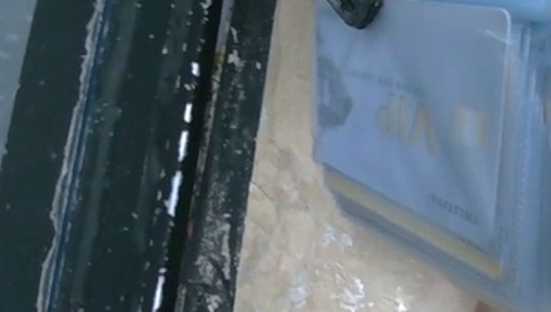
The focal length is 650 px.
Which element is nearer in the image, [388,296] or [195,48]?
[388,296]

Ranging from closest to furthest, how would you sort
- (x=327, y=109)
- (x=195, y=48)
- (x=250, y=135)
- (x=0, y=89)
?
1. (x=327, y=109)
2. (x=250, y=135)
3. (x=195, y=48)
4. (x=0, y=89)

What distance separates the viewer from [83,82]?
0.330 meters

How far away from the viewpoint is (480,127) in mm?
141

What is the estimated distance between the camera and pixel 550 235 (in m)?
0.140

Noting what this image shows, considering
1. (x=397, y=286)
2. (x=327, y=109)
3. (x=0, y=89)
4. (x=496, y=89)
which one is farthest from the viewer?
(x=0, y=89)

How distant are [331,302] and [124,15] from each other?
0.178 m

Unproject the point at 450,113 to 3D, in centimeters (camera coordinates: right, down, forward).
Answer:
(4.2, -1.0, 15.0)

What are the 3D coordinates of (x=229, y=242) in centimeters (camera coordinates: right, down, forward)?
(-1.9, 3.7, 27.3)

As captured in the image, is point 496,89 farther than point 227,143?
No

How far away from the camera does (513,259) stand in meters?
0.142

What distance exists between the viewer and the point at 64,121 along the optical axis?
33.1 cm

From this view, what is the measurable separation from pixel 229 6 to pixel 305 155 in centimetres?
8.4

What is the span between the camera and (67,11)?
1.143ft

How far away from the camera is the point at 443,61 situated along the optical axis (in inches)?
5.90

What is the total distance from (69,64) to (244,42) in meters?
0.098

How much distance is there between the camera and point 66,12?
34.9 cm

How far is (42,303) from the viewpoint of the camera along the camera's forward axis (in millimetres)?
309

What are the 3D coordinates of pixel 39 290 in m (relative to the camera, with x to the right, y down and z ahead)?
(-0.109, 0.063, 0.312)

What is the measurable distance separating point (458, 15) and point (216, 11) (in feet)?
0.586

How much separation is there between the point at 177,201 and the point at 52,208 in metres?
0.070
